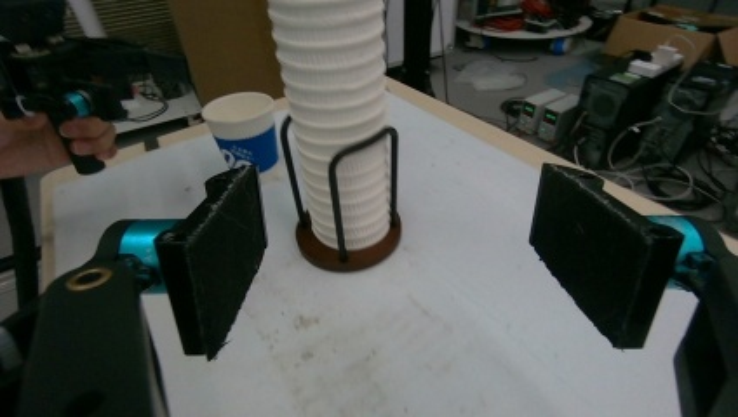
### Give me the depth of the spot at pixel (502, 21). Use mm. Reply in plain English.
It's 2578 mm away.

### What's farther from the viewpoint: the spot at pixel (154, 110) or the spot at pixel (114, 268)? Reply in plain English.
The spot at pixel (154, 110).

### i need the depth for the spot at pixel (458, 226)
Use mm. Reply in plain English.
390 mm or so.

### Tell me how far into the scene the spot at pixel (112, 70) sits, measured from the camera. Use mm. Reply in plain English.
Depth: 317 mm.

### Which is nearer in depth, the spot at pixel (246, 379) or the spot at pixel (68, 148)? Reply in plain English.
Pretty sure it's the spot at pixel (246, 379).

